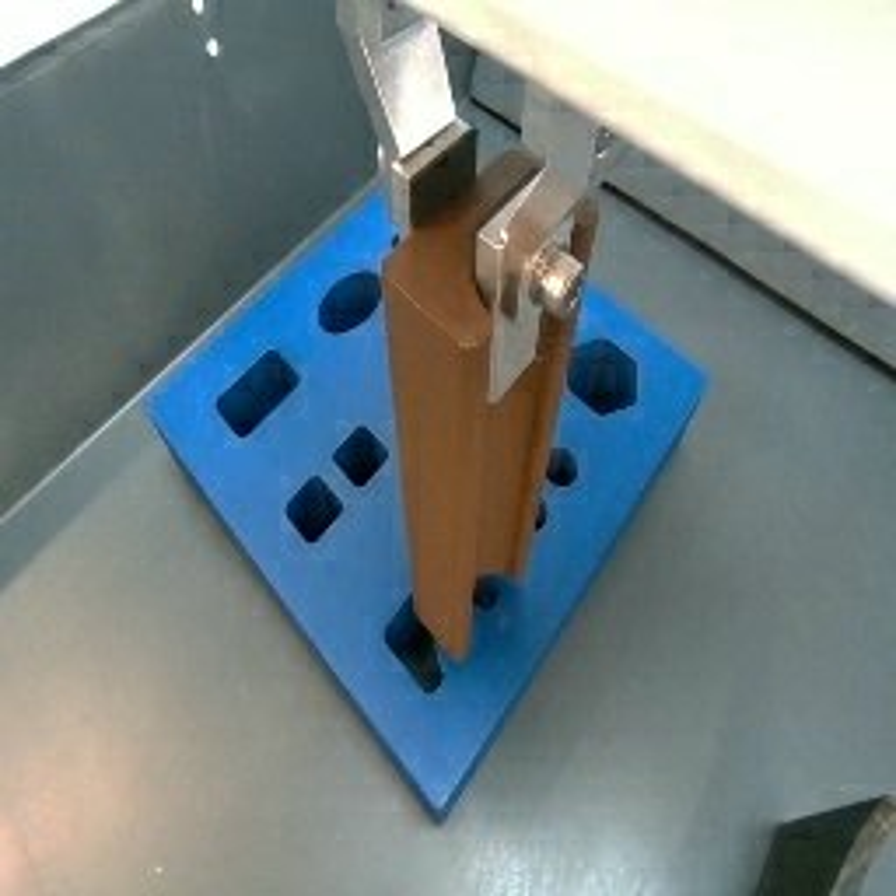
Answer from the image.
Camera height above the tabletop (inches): 11.6
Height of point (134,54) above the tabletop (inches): 5.1
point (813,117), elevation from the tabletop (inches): 10.1
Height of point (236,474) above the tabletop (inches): 2.0
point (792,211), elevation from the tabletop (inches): 9.9
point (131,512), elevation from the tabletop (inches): 0.0
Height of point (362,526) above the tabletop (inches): 2.0
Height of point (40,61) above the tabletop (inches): 5.7
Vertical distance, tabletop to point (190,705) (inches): 0.0
